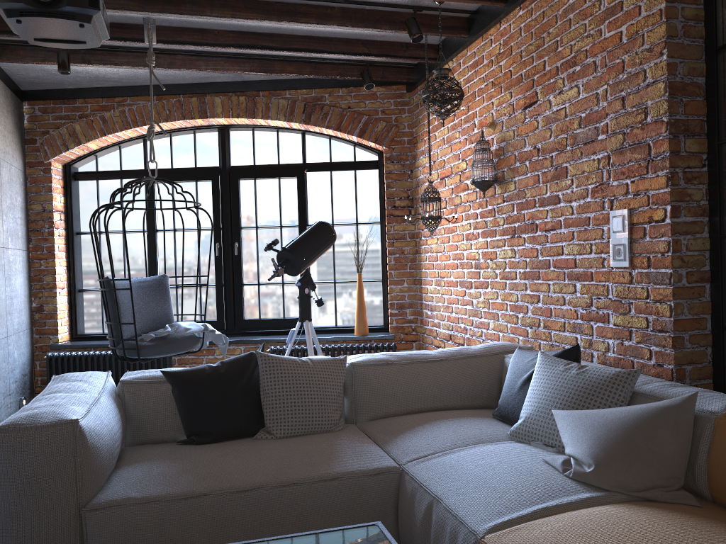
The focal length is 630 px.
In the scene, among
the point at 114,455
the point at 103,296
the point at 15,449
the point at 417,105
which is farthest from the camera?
the point at 417,105

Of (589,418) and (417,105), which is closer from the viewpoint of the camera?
(589,418)

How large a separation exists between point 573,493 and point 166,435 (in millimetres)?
1738

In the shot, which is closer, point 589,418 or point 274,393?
point 589,418

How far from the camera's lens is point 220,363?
2781mm

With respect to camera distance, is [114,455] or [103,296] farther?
[103,296]

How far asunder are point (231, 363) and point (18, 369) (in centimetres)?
309

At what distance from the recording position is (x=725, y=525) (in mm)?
1658

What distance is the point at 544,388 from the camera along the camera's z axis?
8.08 feet

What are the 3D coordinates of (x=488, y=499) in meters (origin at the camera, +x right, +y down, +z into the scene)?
(0.39, 0.68, 1.93)

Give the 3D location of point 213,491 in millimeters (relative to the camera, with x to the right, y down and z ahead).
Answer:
(-516, 747, 2173)

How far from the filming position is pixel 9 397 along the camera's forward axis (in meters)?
4.71

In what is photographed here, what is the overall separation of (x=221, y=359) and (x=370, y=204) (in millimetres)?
38231

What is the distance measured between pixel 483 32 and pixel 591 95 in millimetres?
1234

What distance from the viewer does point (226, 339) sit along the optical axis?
13.9 ft

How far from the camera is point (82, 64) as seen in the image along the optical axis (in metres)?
4.45

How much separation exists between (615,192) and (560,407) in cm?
109

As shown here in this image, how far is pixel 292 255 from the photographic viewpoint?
443 centimetres

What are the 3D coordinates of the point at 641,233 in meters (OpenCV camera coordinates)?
(1.20, -0.18, 2.70)

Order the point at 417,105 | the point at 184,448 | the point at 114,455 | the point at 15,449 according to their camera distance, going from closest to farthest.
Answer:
the point at 15,449 < the point at 114,455 < the point at 184,448 < the point at 417,105

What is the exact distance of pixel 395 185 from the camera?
537 centimetres

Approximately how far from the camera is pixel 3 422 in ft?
6.73

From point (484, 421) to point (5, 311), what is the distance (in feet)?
12.3
